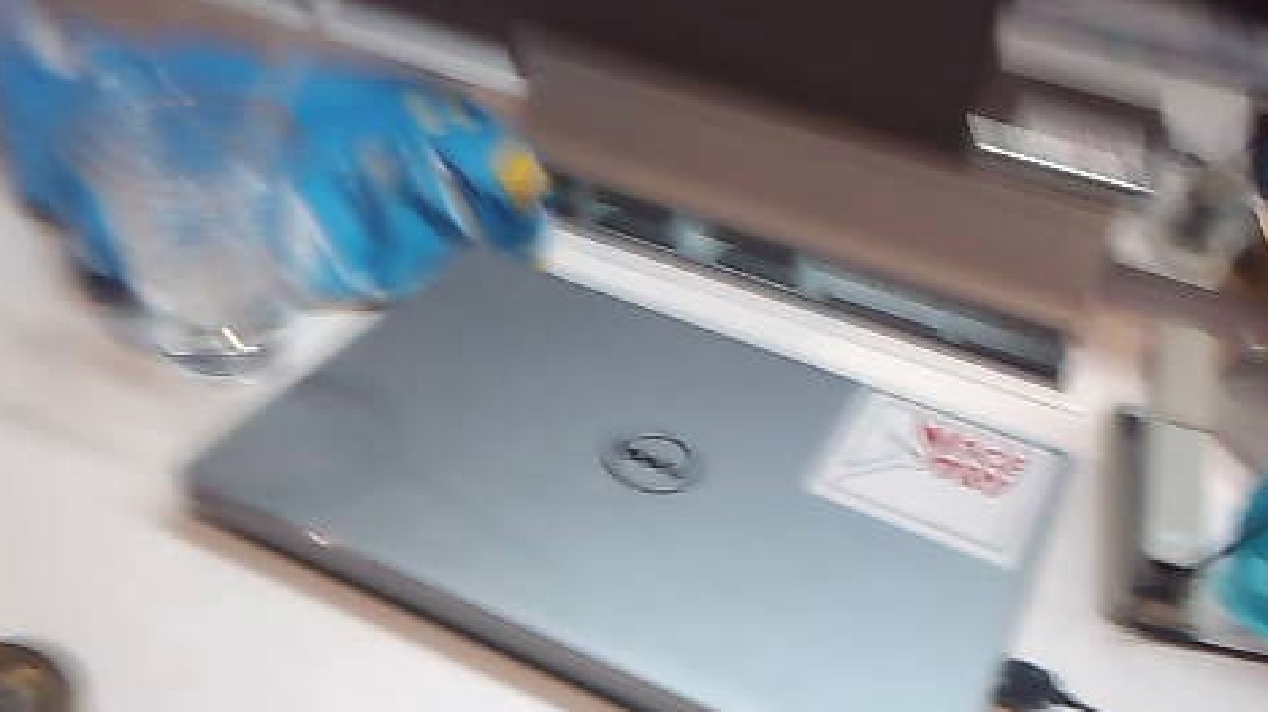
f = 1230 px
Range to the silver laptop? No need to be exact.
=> 49 cm
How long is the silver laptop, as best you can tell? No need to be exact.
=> 31 cm
